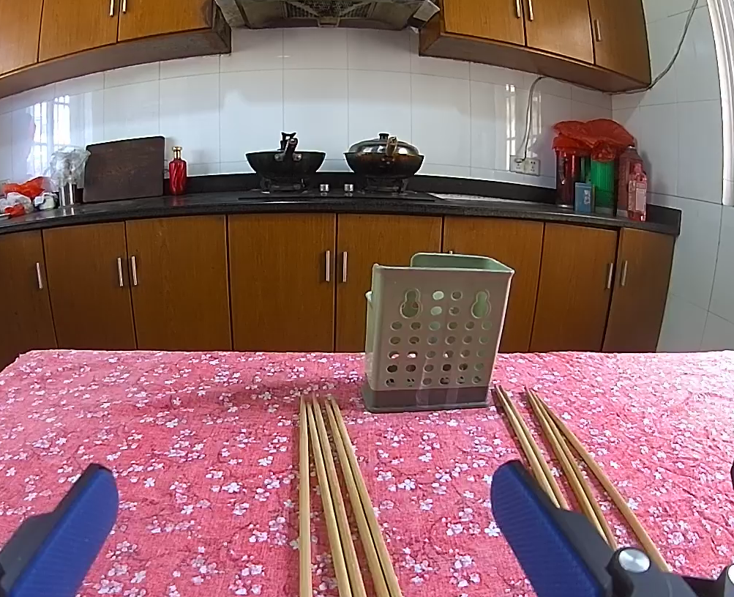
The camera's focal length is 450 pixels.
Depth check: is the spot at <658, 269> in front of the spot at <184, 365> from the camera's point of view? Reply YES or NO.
NO.

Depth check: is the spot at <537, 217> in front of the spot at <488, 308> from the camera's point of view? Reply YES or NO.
NO.

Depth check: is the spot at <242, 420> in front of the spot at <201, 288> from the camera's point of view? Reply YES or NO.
YES.

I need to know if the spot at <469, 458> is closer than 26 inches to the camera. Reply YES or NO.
YES.

